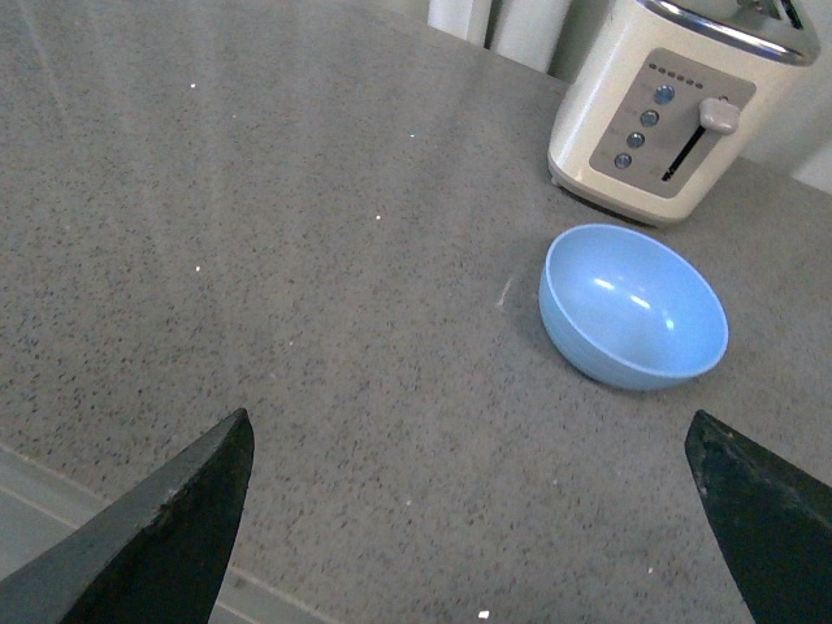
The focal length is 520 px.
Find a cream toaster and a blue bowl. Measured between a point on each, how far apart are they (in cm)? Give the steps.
Cream toaster: at (680, 78), depth ~ 40.2 cm
Blue bowl: at (631, 312), depth ~ 41.2 cm
Offset across the image ~ 18.6 cm
Depth offset = 41.2 - 40.2 = 1.0 cm
Distance = sqrt(offset across the image**2 + depth offset**2) = sqrt(18.6**2 + 1.0**2) = 18.6 cm
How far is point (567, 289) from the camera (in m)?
0.408
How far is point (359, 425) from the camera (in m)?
0.314
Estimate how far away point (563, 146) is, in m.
0.491
